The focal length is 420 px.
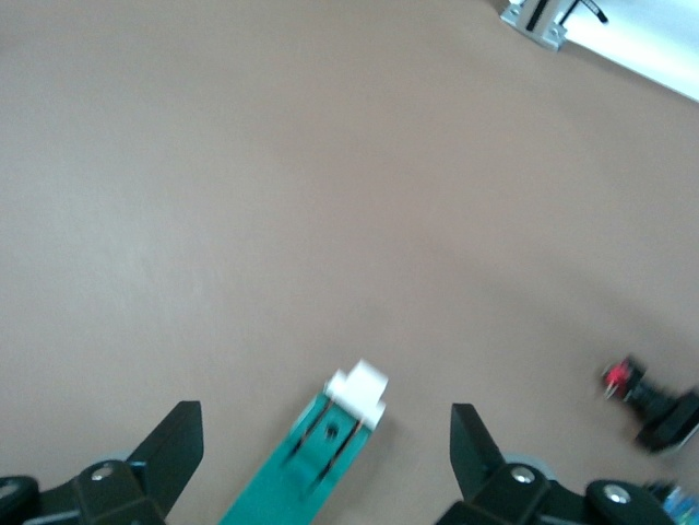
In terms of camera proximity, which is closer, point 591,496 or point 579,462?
point 591,496

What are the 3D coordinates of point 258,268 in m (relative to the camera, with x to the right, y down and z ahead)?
(-0.078, 0.001, 0.349)

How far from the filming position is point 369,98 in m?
0.449

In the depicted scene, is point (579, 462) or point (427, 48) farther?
point (427, 48)

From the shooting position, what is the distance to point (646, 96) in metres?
0.504

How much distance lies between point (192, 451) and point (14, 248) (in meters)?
0.296

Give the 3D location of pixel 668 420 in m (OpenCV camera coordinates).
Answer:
(0.226, 0.109, 0.300)

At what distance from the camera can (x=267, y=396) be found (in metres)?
0.306

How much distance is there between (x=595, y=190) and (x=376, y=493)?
35.7 cm

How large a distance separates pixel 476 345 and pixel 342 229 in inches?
5.88

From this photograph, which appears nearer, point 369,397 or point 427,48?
point 369,397

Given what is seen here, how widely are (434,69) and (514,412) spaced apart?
0.375 m

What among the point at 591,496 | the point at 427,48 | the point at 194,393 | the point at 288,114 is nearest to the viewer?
the point at 591,496

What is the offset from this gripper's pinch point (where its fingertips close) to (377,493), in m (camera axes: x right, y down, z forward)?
(0.027, 0.091, 0.121)

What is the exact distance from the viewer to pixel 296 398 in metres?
0.307

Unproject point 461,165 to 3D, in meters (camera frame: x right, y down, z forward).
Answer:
(0.109, -0.101, 0.423)

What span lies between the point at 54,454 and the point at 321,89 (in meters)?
0.391

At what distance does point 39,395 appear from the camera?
0.288 metres

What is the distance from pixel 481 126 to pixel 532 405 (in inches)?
11.25

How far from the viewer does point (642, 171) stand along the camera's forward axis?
17.66 inches

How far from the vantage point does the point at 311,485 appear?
0.836 feet

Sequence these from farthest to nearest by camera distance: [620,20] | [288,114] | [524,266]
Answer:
1. [620,20]
2. [288,114]
3. [524,266]

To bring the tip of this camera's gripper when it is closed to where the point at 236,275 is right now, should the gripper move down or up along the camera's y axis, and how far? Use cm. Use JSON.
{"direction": "up", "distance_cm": 5.6}

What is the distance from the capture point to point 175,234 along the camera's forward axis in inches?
13.92

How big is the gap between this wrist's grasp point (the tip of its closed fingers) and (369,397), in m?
0.104

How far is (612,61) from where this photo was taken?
527 mm

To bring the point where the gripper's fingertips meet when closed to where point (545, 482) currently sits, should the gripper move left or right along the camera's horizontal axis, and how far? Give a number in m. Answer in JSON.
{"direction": "right", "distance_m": 0.057}
